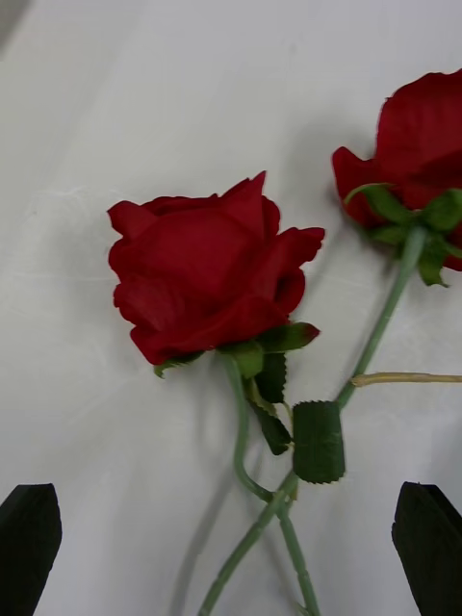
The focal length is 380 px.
From the viewpoint of this photo, the spot at (51, 57) is 18 centimeters away.
The camera's distance to the spot at (237, 160) comes out to 20 centimeters.
The estimated depth of the spot at (98, 237) from the camera is 18 centimeters.
From the lens, the spot at (67, 424) is about 18 centimeters away.
